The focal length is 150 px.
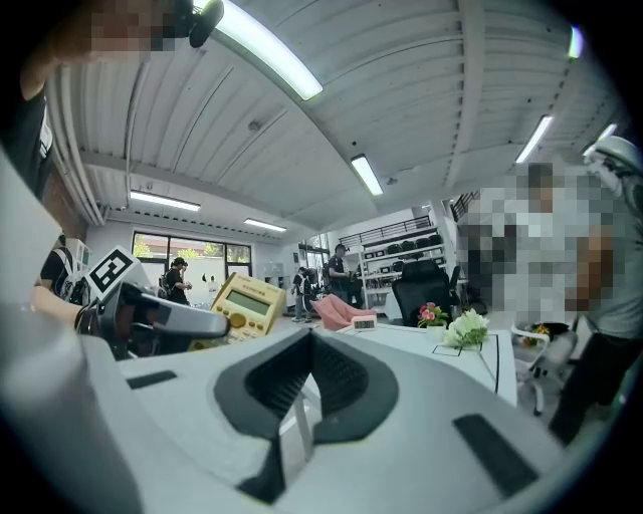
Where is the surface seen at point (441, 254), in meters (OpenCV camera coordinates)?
(2.839, -0.059, 2.782)

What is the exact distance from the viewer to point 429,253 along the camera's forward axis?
115.43 inches

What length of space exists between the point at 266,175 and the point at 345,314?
8.095 feet

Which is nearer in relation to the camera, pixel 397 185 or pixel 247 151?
pixel 247 151

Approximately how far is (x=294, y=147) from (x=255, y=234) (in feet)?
11.721

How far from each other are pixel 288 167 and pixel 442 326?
2.551m

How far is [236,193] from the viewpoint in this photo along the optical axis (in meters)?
2.594

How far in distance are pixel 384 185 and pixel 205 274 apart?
16.169ft

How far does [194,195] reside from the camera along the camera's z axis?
2.218m

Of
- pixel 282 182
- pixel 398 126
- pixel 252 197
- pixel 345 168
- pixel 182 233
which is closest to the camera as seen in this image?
pixel 398 126

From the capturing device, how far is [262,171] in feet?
7.059

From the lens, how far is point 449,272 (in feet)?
8.481

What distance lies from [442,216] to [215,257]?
6.028 meters

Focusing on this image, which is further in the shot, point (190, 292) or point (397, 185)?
point (190, 292)

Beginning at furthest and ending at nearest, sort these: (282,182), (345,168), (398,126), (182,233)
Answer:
(182,233) > (282,182) > (345,168) > (398,126)

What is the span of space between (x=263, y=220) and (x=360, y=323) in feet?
11.924

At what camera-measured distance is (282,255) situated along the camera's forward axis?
5274mm

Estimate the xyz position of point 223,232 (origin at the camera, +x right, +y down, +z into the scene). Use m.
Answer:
(-2.611, -0.721, 4.012)

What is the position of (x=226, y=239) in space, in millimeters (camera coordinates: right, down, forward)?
(-2615, -536, 4198)

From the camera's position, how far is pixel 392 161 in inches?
85.06

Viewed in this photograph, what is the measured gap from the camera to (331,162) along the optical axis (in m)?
2.120

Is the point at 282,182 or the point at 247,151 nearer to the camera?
the point at 247,151

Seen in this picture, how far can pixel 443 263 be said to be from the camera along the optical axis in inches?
106.18
